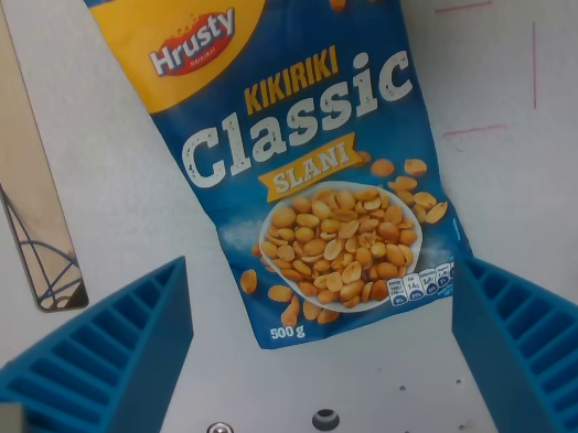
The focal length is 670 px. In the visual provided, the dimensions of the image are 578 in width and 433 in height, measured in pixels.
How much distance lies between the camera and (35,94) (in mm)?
366

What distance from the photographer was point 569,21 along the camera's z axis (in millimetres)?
349

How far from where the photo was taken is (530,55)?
356 mm

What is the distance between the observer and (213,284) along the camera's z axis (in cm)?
41.2

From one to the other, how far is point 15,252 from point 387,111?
0.767 feet

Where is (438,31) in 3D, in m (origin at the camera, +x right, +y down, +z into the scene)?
(0.078, -0.097, 0.351)

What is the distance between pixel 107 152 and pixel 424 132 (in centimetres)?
17.4

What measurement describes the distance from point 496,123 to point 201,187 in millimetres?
167

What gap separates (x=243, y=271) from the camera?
1.281ft

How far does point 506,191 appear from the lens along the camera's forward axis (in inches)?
15.24

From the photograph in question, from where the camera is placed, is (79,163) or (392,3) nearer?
(392,3)

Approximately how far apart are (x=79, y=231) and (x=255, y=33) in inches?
6.44

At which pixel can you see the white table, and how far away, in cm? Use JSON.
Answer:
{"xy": [554, 172], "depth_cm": 38.2}

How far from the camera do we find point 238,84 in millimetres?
330

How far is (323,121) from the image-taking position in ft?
1.09

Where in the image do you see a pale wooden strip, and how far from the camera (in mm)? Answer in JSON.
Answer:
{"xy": [13, 139], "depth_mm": 376}

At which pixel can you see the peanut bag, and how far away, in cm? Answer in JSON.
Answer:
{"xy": [289, 139], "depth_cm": 34.0}

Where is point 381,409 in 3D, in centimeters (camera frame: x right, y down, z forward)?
(6.3, 13.1, 45.1)

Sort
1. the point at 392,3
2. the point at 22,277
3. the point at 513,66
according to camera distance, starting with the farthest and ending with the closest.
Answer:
the point at 22,277 → the point at 513,66 → the point at 392,3

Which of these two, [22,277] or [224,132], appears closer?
[224,132]
